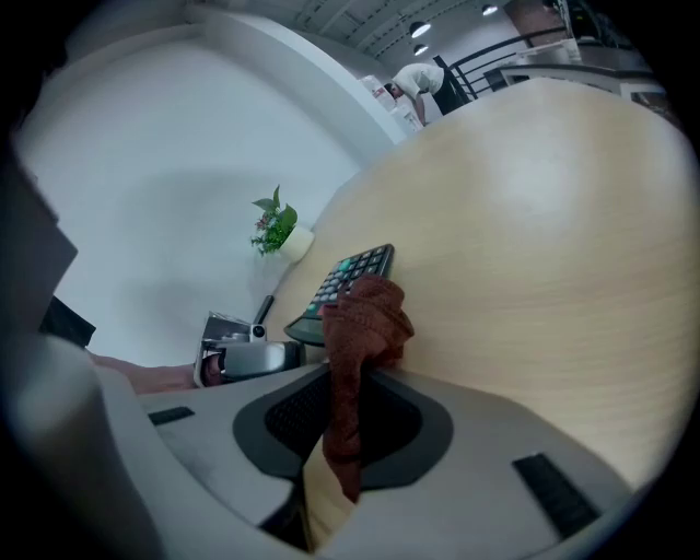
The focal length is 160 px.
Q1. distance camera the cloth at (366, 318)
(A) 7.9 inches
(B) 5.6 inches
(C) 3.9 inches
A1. (C) 3.9 inches

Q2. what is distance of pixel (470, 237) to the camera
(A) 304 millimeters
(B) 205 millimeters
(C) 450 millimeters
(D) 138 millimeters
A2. (D) 138 millimeters

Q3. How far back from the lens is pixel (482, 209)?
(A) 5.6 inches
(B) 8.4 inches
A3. (A) 5.6 inches

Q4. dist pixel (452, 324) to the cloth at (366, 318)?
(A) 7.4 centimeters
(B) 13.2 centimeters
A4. (A) 7.4 centimeters

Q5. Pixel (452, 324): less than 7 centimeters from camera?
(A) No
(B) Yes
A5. (A) No

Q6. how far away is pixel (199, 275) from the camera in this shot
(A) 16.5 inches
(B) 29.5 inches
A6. (A) 16.5 inches

